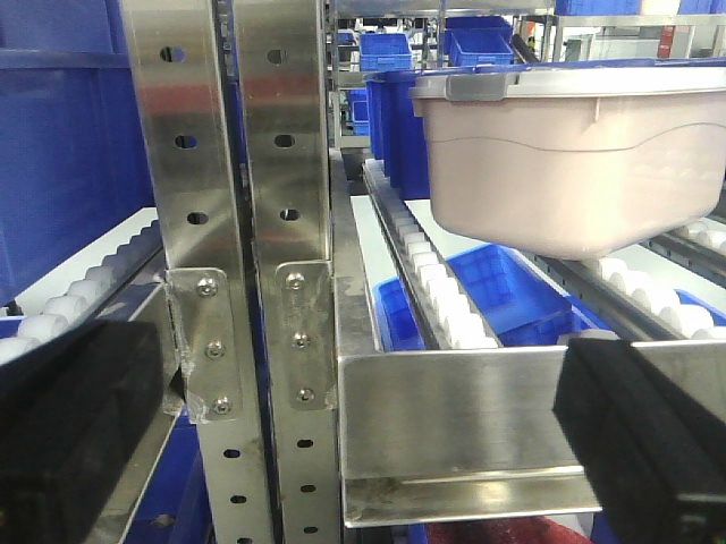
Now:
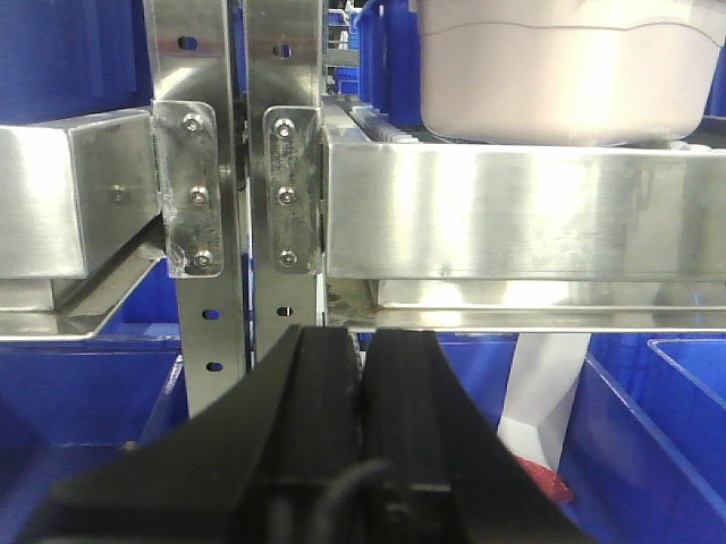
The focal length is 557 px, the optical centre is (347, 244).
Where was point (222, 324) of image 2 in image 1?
[244, 461]
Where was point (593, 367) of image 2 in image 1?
hidden
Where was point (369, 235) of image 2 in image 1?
[381, 438]
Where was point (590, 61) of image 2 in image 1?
[599, 178]
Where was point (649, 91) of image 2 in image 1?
[663, 191]
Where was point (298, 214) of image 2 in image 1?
[313, 356]
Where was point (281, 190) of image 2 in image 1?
[295, 337]
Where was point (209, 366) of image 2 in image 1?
[233, 499]
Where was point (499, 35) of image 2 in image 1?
[505, 153]
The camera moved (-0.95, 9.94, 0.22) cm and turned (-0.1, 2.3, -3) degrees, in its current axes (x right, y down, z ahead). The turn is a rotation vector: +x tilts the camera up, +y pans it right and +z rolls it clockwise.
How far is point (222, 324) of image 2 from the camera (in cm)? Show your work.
In image 1: (244, 461)
Lens distortion: small
Without the rotation = (244, 461) rotated by (0.1, -2.3, 3) degrees = (209, 455)
Shift in y = 455 - 324 = 131 px
Pixels from centre = 455 - 244 = 211 px
Depth = (focal length · move down - pixels from centre · move ahead) / shift = (557 · 9.94 - 211 · 0.22) / 131 = (5536.58 - 46.42) / 131 = 5490.16 / 131 = 41.9 cm
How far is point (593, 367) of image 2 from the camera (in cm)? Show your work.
In image 1: hidden, so can't triangulate
Estimated depth ≈ 86.1 cm
